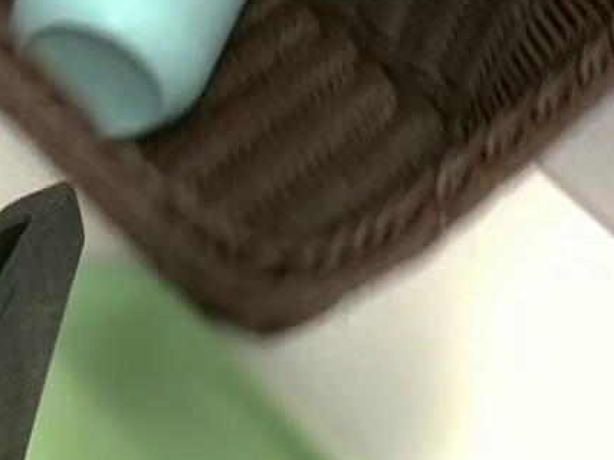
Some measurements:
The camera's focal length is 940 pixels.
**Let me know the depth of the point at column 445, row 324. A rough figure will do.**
Close to 13 inches.

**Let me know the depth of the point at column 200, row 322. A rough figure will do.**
Close to 12 inches.

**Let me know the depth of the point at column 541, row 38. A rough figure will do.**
Close to 13 inches.

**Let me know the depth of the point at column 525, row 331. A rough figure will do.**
Close to 14 inches.

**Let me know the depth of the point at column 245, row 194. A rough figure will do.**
Close to 14 inches.

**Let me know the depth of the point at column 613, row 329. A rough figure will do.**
Close to 14 inches.

